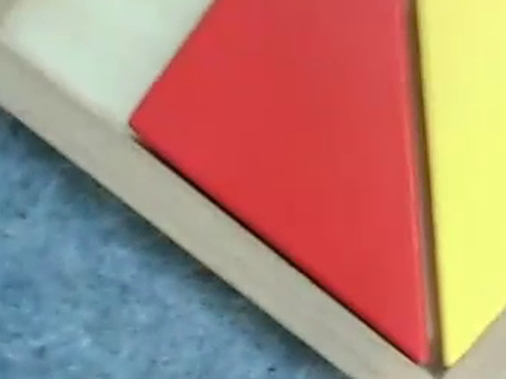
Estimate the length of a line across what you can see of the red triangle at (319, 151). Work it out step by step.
True size ≈ 5.0 cm
Opposite edges: (168, 162), (413, 145)
Size in the image = sqrt((413 - 168)^2 + (162 - 145)^2) = 246 px
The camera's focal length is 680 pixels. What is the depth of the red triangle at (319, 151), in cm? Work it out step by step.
Distance from the camera = focal length * true size / size in the image = 680 * 5.0 / 246 = 13.8 cm
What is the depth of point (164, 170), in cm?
13.9
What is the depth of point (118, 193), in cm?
13.9
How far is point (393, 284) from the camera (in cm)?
14.1
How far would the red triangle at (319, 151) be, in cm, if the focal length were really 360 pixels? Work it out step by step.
Distance from the camera = focal length * true size / size in the image = 360 * 5.0 / 246 = 7.3 cm
